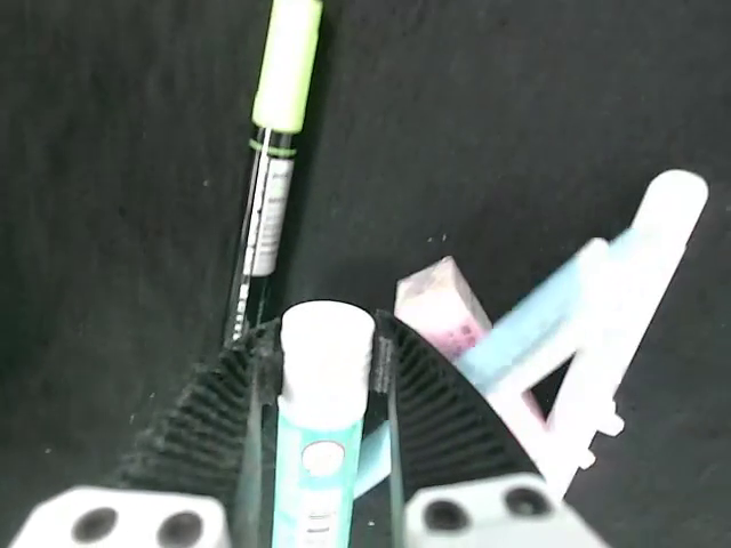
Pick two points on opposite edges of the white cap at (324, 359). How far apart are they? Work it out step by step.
Physical size ≈ 2.6 cm
Edge pixels: (319, 415), (330, 302)
Size in the image = √((330 − 319)² + (415 − 302)²) = 114 px
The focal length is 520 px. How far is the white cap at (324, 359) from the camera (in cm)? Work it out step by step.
Depth = focal length × physical size ÷ size in the image = 520 × 2.6 ÷ 114 = 11.9 cm
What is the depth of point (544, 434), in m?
0.146
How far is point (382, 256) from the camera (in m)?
0.133
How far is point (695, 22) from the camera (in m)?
0.107
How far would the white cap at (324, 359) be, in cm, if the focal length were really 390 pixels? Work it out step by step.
Depth = focal length × physical size ÷ size in the image = 390 × 2.6 ÷ 114 = 8.9 cm
